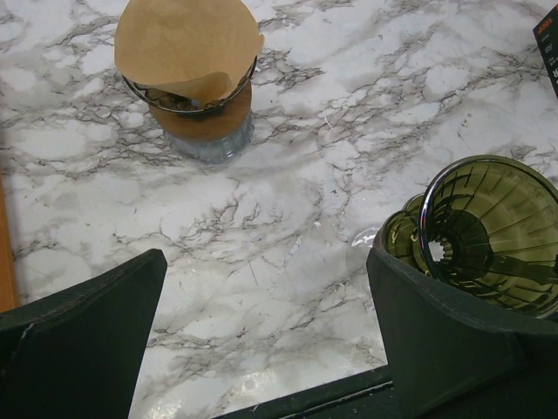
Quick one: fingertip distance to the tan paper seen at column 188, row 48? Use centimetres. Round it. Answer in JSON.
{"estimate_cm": 23}
